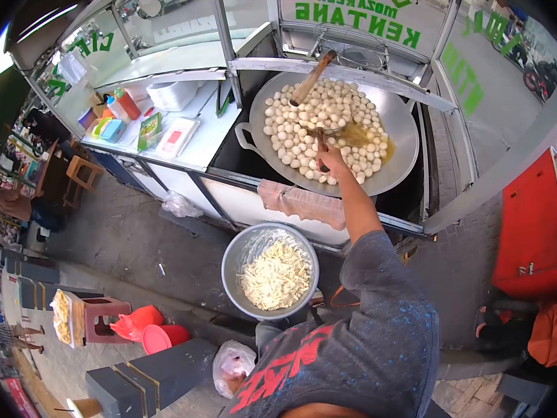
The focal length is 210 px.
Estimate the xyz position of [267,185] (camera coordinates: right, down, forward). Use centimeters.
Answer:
(-3.5, -7.4, 66.2)

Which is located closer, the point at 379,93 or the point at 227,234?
the point at 379,93

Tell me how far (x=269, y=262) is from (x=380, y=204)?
704 millimetres

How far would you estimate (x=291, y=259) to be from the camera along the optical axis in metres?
1.027

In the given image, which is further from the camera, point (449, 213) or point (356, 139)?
point (356, 139)

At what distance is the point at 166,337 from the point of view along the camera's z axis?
95.0cm

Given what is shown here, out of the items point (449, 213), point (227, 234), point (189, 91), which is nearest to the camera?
point (449, 213)

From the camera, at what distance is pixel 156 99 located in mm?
758

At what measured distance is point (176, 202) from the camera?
41.23 inches

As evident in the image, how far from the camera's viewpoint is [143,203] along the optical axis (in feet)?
6.141

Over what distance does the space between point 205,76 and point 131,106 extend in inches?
20.53

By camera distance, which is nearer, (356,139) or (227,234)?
(356,139)

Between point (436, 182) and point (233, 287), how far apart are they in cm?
100.0

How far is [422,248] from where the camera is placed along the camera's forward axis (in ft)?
3.902

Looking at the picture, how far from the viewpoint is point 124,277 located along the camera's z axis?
5.434ft

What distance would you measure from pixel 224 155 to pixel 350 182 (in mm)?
511

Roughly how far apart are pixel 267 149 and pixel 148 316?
1.164 m

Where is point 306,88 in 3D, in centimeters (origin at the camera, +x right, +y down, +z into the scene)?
(7.5, -32.1, 50.3)

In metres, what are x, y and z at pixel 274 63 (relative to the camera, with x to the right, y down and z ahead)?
(-0.013, -0.467, 0.574)

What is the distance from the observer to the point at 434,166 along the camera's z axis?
2.130ft

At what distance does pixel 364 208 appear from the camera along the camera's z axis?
426 mm

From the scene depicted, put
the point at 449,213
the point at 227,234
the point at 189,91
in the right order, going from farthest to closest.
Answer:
the point at 227,234
the point at 189,91
the point at 449,213

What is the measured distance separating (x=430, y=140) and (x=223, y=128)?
863mm
